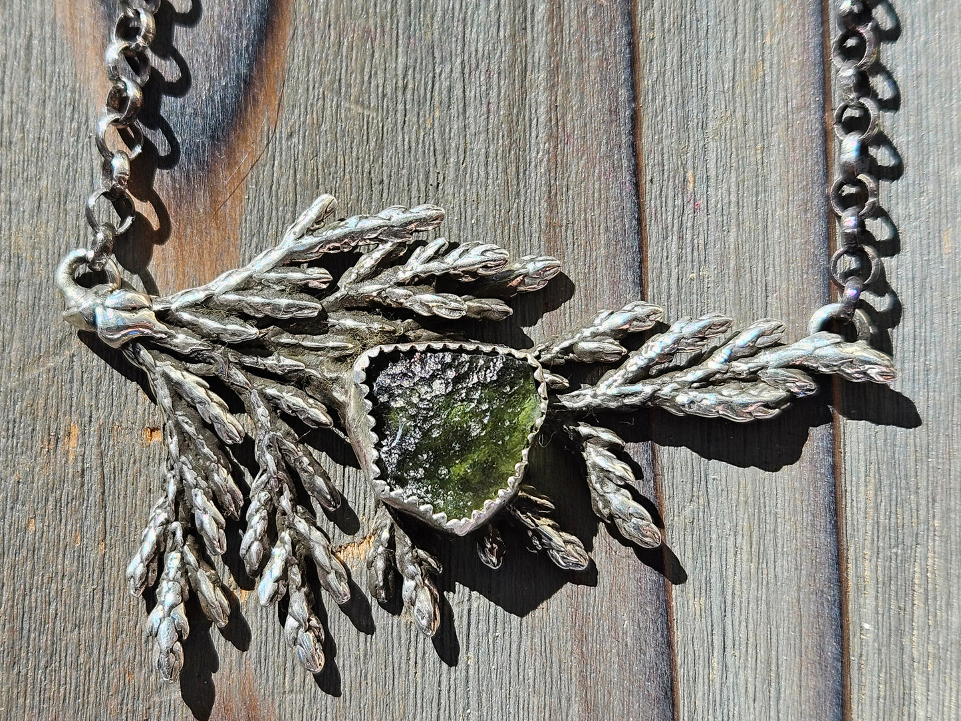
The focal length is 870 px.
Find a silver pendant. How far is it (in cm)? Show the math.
Position in the image: (398, 408)
Edge pixels: (167, 432), (882, 356)
Apparent size = sqrt((882 - 167)**2 + (432 - 356)**2) = 719 px
True size ~ 5.7 cm
Depth = focal length * true size / apparent size = 870 * 5.7 / 719 = 6.9 cm
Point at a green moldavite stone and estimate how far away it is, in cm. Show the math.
Position in the image: (451, 424)
Edge pixels: (388, 481), (525, 360)
Apparent size = sqrt((525 - 388)**2 + (481 - 360)**2) = 183 px
True size ~ 1.4 cm
Depth = focal length * true size / apparent size = 870 * 1.4 / 183 = 6.7 cm
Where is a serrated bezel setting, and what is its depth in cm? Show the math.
Position in the image: (370, 437)
Edge pixels: (354, 376), (509, 499)
Apparent size = sqrt((509 - 354)**2 + (499 - 376)**2) = 198 px
True size ~ 1.5 cm
Depth = focal length * true size / apparent size = 870 * 1.5 / 198 = 6.6 cm
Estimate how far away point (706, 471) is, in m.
0.073
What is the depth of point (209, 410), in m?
0.068
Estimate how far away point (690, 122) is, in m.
0.075
